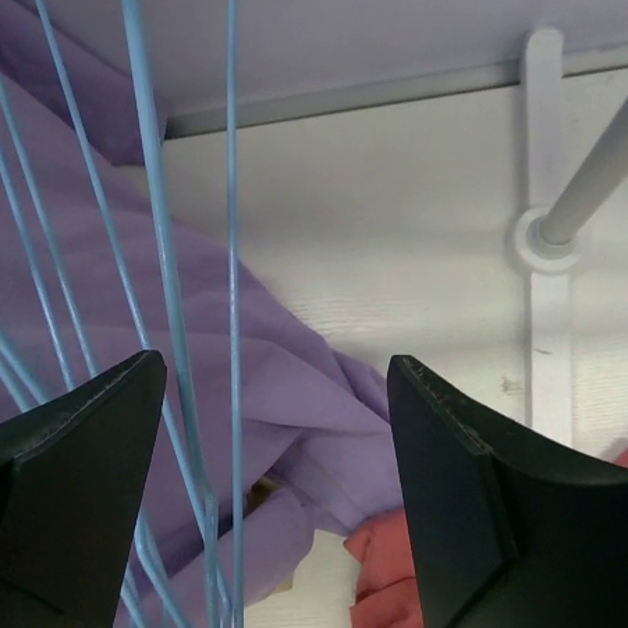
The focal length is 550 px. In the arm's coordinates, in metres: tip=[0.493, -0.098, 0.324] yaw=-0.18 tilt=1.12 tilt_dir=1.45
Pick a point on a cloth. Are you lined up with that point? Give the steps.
Cloth: at (386, 603)
Going straight down, the gripper lands at: (327, 406)
Offset right in the image ≈ 0.039 m
Offset up in the image ≈ -0.137 m
Image right, in the arm's axes = (cos(yaw), sin(yaw)) = (cos(-0.18), sin(-0.18)) = (0.984, -0.179)
Image up, in the arm's axes = (-sin(yaw), cos(yaw)) = (0.179, 0.984)
Move = offset right × image right + offset up × image up = 0.039 × (0.984, -0.179) + (-0.137) × (0.179, 0.984) = (0.014, -0.142) m
New position = tip + move = (0.493, -0.098) + (0.014, -0.142) = (0.507, -0.240) m
Length of the move = √(0.014² + (-0.142)²) = 0.143 m
Lined up (within 0.02 m)? 0.143 ≥ 0.02, so no
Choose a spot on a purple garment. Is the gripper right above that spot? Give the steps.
Purple garment: at (318, 436)
Going straight down, the gripper lands at: (327, 406)
Offset right in the image ≈ -0.010 m
Offset up in the image ≈ -0.020 m
Image right, in the arm's axes = (cos(yaw), sin(yaw)) = (cos(-0.18), sin(-0.18)) = (0.984, -0.179)
Image up, in the arm's axes = (-sin(yaw), cos(yaw)) = (0.179, 0.984)
Move = offset right × image right + offset up × image up = -0.010 × (0.984, -0.179) + (-0.020) × (0.179, 0.984) = (-0.013, -0.018) m
New position = tip + move = (0.493, -0.098) + (-0.013, -0.018) = (0.480, -0.116) m
Length of the move = √((-0.013)² + (-0.018)²) = 0.022 m
Lined up (within 0.02 m)? 0.022 ≥ 0.02, so no
